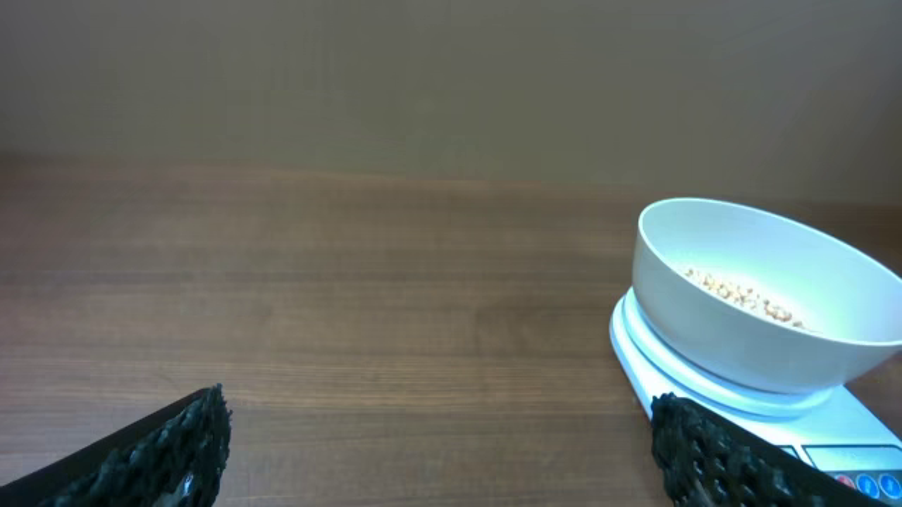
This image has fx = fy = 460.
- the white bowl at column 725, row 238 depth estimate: 14.7 in
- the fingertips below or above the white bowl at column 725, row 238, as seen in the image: below
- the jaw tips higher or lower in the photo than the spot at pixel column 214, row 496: higher
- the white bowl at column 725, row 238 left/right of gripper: right
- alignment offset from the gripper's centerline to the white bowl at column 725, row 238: right 8.8 in, then down 3.2 in
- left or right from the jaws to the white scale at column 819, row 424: right
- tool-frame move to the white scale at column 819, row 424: right 9.2 in, then down 5.9 in, then forward 5.5 in
